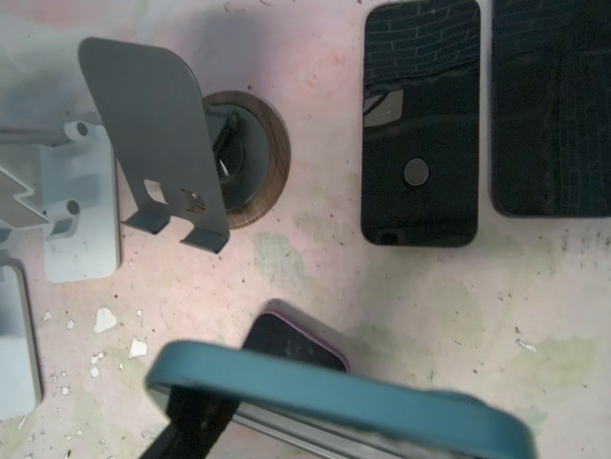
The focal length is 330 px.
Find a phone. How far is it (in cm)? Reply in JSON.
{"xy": [420, 35], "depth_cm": 21.5}
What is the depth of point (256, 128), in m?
0.227
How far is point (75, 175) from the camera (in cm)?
26.2
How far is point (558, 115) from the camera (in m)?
0.197
